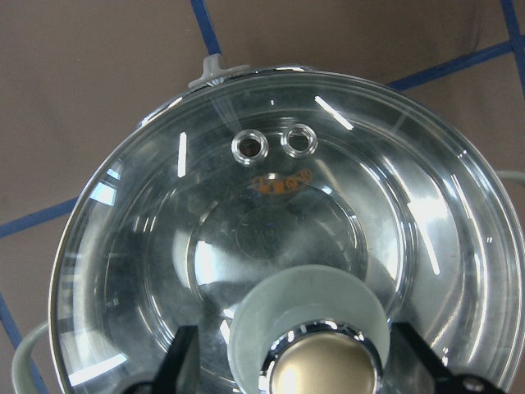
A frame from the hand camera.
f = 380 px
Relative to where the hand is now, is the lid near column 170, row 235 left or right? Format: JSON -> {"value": "left"}
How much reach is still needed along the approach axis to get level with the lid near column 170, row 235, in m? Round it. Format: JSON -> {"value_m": 0.11}
